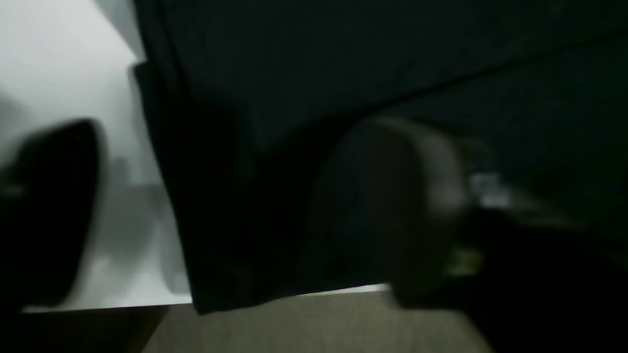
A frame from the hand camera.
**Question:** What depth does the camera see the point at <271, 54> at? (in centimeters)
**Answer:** The point at <271, 54> sits 17.4 cm from the camera.

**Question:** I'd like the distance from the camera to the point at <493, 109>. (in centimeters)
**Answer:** From the viewpoint of this photo, the point at <493, 109> is 18.1 cm away.

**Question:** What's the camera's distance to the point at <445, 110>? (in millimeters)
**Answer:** The depth of the point at <445, 110> is 181 mm.

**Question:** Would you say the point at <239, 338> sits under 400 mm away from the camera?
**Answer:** no

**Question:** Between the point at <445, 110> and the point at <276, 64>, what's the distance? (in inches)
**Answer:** The point at <445, 110> and the point at <276, 64> are 2.7 in apart.

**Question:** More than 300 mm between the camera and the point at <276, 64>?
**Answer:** no

